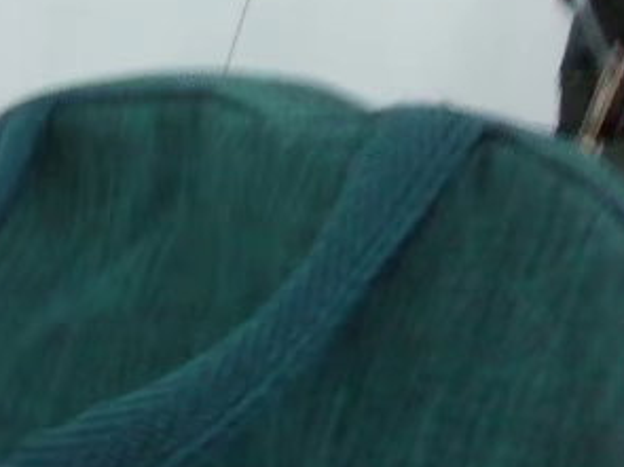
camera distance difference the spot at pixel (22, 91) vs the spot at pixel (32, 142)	0.303 meters
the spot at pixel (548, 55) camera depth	0.998 meters
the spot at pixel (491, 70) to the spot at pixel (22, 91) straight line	0.447 meters
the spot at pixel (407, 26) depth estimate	0.823 meters
